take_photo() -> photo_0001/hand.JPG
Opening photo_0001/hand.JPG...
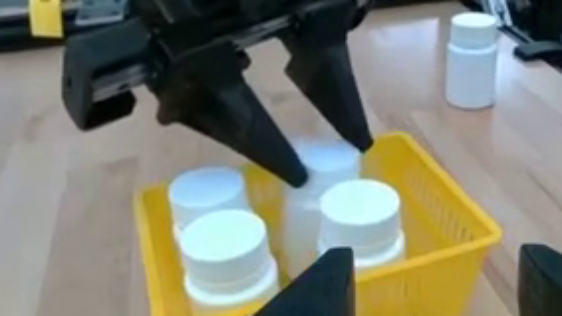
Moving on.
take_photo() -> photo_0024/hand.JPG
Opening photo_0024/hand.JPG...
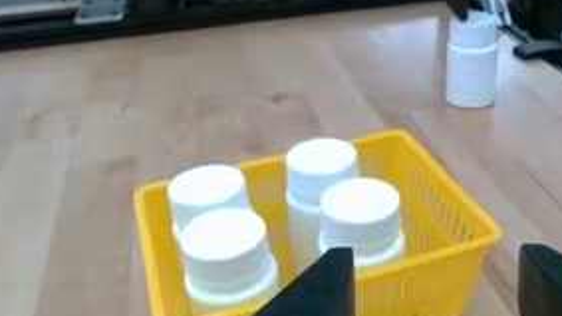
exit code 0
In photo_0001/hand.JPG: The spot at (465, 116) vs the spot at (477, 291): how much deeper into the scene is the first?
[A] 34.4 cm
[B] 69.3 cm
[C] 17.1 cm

[C] 17.1 cm

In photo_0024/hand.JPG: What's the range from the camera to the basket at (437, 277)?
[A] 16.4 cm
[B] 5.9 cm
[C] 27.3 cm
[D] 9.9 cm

[C] 27.3 cm

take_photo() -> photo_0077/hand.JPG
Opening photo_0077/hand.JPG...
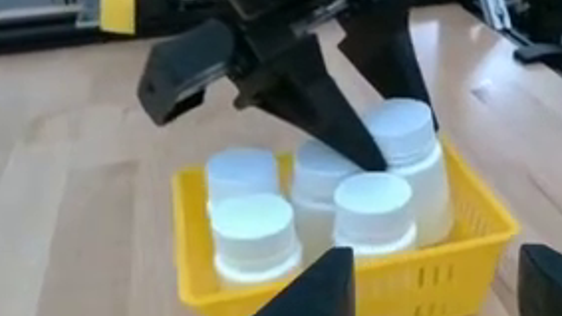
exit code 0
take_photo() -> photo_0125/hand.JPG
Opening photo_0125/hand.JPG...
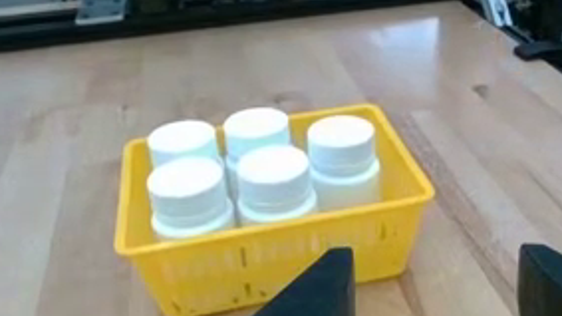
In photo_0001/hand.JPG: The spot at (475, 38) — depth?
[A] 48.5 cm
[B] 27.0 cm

[A] 48.5 cm

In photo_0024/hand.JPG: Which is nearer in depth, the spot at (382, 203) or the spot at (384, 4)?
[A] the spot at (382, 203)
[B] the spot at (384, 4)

[A] the spot at (382, 203)

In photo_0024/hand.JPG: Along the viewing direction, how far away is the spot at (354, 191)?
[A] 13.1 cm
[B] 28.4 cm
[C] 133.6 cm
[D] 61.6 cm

[B] 28.4 cm

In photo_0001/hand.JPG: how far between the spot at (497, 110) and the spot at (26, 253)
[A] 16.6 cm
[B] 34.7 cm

[B] 34.7 cm

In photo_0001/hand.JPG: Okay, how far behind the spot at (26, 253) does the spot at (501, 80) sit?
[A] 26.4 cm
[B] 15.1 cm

[B] 15.1 cm

